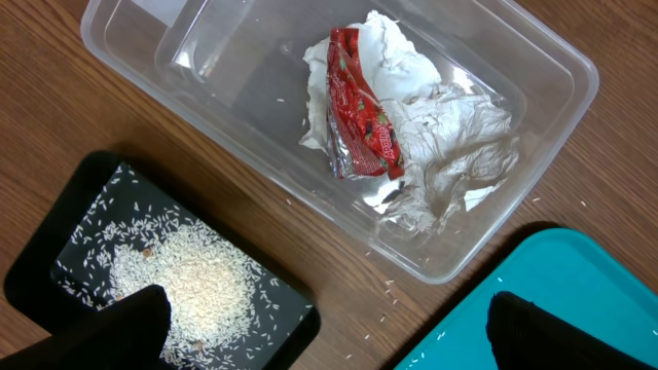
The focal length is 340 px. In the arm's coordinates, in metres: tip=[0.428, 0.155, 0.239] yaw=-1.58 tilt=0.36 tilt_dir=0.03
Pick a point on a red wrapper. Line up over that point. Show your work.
Red wrapper: at (364, 145)
Where the gripper would land: (331, 207)
Gap right in the picture ≈ 0.027 m
Gap up in the picture ≈ 0.049 m
Picture right, in the arm's axes = (cos(yaw), sin(yaw)) = (cos(-1.58), sin(-1.58)) = (-0.009, -1.000)
Picture up, in the arm's axes = (-sin(yaw), cos(yaw)) = (1.000, -0.009)
Move = gap right × picture right + gap up × picture up = 0.027 × (-0.009, -1.000) + 0.049 × (1.000, -0.009) = (0.049, -0.027) m
Goal = tip + move = (0.428, 0.155) + (0.049, -0.027) = (0.477, 0.128) m
Distance to move = √(0.049² + (-0.027)²) = 0.056 m
Already lined up (within 0.02 m)? 0.056 ≥ 0.02, so no
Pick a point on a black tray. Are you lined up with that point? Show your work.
Black tray: at (37, 296)
Where the gripper would land: (331, 207)
Gap right in the picture ≈ -0.308 m
Gap up in the picture ≈ -0.112 m
Picture right, in the arm's axes = (cos(yaw), sin(yaw)) = (cos(-1.58), sin(-1.58)) = (-0.009, -1.000)
Picture up, in the arm's axes = (-sin(yaw), cos(yaw)) = (1.000, -0.009)
Move = gap right × picture right + gap up × picture up = -0.308 × (-0.009, -1.000) + (-0.112) × (1.000, -0.009) = (-0.109, 0.309) m
Goal = tip + move = (0.428, 0.155) + (-0.109, 0.309) = (0.319, 0.464) m
Distance to move = √((-0.109)² + 0.309²) = 0.328 m
Lined up (within 0.02 m)? 0.328 ≥ 0.02, so no
